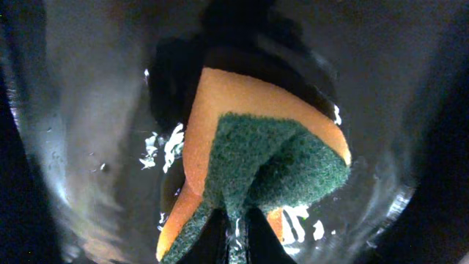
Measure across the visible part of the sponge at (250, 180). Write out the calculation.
Real span ≈ 5.2 cm
Edge pixels: (183, 164), (320, 198)
Apparent span = √((320 − 183)² + (198 − 164)²) = 141 px
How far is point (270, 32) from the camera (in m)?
0.08
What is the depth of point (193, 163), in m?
0.08
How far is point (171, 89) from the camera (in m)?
0.09
